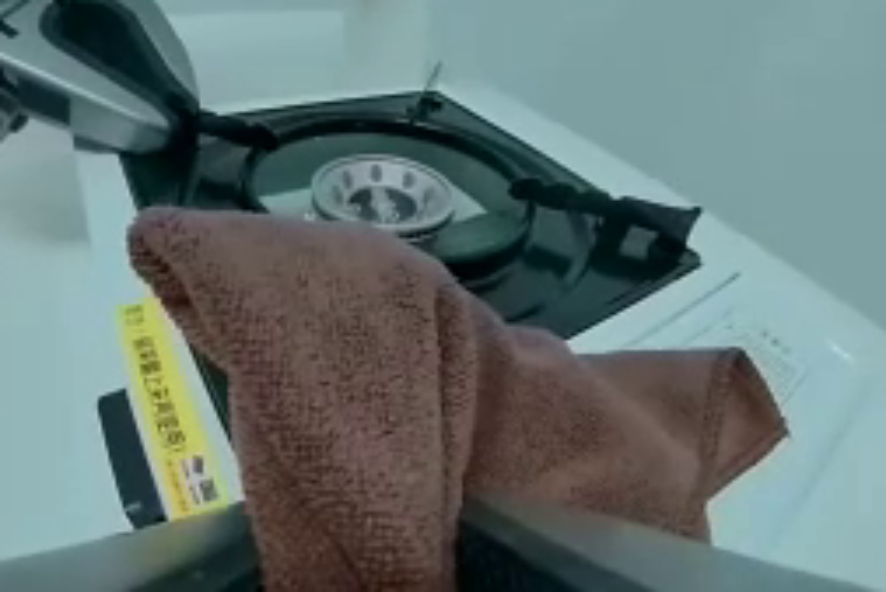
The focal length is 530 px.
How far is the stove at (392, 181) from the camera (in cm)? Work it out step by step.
Physical size ≈ 22.7 cm
Edges: (216, 126), (687, 274)
Apparent size = √((687 - 216)² + (274 - 126)²) = 494 px
Depth = focal length × physical size / apparent size = 530 × 22.7 / 494 = 24.4 cm
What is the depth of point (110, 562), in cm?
6.8
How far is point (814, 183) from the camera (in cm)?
70.2
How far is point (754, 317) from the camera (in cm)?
33.4
